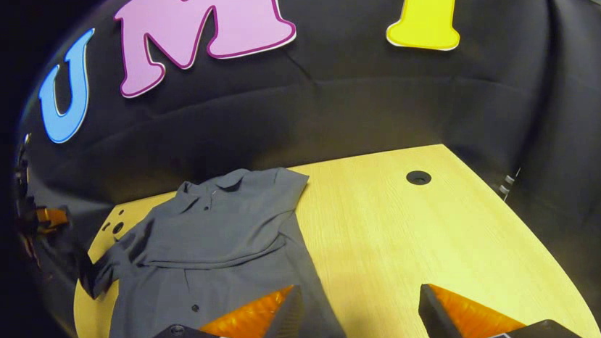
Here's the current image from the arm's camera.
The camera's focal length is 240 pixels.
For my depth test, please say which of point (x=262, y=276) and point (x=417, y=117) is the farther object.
point (x=417, y=117)
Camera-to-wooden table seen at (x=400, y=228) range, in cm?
33.0
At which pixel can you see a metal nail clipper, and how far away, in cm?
Not in the image
